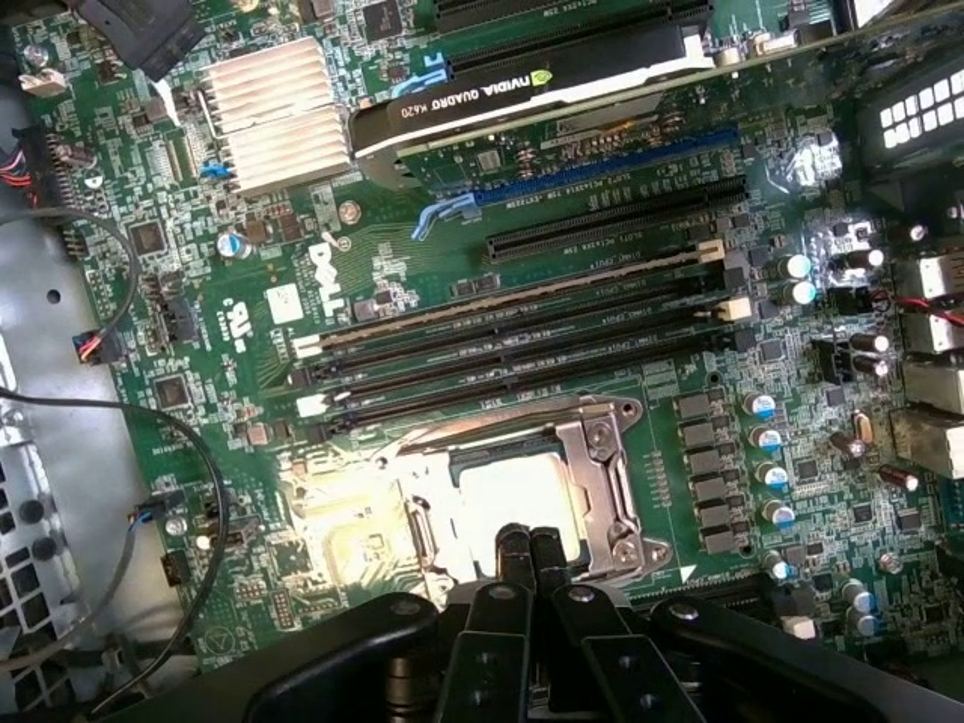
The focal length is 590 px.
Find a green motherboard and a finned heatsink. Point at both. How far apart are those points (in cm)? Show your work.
Green motherboard: pixel (333, 405), depth ~ 21.5 cm
Finned heatsink: pixel (276, 119), depth ~ 20.4 cm
Difference across the image ~ 10.1 cm
Depth difference = 21.5 - 20.4 = 1.1 cm
Distance = sqrt(difference across the image**2 + depth difference**2) = sqrt(10.1**2 + 1.1**2) = 10.2 cm
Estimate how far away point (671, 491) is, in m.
0.221
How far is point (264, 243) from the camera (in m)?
0.220
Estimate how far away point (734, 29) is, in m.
0.201
